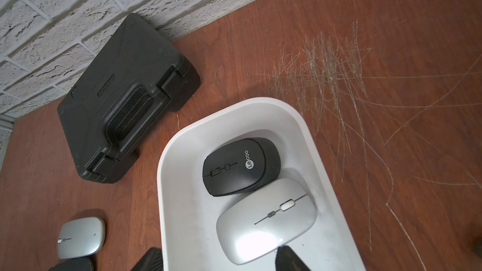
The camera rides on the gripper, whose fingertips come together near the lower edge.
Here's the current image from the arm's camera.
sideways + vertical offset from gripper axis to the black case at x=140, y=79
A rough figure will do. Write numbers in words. Left: one hundred nineteen millimetres / up: sixty-two millimetres
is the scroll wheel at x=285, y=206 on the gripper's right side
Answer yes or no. Yes
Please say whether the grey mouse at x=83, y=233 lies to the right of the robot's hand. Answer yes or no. No
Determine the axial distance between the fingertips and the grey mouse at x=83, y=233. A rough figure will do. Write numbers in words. One hundred forty-nine millimetres
